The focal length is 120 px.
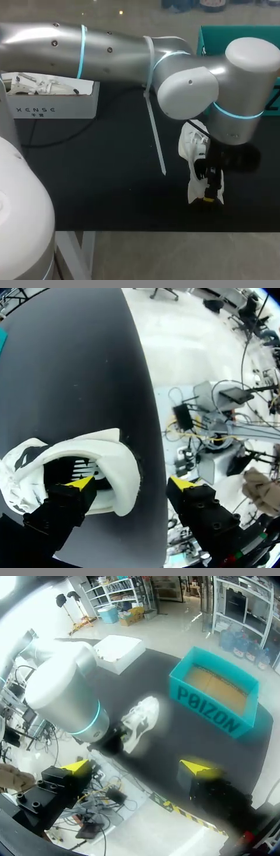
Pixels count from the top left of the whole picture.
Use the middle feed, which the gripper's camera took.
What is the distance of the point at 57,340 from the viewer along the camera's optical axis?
158 millimetres

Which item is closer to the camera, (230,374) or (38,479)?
(38,479)

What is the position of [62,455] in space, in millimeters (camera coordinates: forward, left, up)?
(98, 74, -26)

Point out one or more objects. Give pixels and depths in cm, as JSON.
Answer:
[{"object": "white shoe", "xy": [115, 464], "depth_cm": 9.2}, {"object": "black table", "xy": [80, 358], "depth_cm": 17.1}]

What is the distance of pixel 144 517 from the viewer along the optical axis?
0.660ft

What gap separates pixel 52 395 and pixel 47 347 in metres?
0.115

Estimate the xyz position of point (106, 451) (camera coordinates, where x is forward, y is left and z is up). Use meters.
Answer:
(0.095, 0.027, -0.018)

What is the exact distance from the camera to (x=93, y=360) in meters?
0.175

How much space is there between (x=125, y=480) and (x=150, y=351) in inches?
45.16

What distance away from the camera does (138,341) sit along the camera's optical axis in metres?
0.189

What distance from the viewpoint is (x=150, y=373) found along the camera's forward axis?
965mm

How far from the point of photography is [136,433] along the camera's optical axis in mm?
192

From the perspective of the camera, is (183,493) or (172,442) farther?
(172,442)

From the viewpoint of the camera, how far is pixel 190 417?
2.932 feet

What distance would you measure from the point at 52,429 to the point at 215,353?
1716mm

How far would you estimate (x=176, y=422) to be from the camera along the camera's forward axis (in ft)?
2.911

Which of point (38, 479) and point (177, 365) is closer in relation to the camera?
point (38, 479)

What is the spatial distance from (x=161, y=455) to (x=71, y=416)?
6.36 inches
